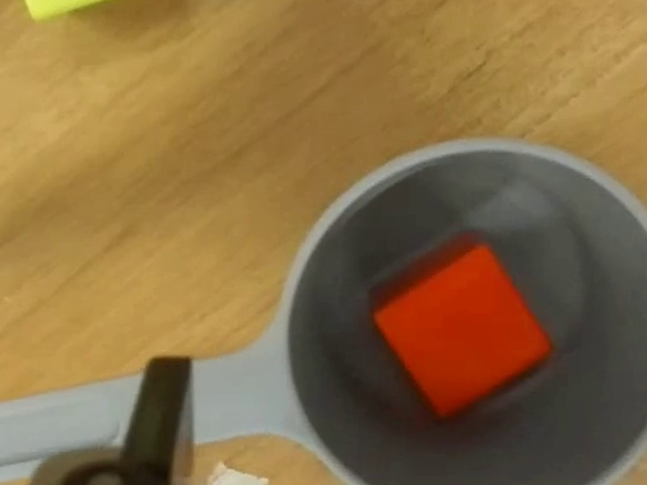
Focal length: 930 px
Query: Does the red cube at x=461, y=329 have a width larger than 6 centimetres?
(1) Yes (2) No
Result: 2
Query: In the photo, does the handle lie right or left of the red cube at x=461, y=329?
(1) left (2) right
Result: 1
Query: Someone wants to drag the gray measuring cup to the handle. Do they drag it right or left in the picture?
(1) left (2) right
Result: 1
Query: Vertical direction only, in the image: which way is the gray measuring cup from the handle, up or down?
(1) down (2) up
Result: 2
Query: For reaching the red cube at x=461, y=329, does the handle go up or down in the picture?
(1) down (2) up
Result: 2
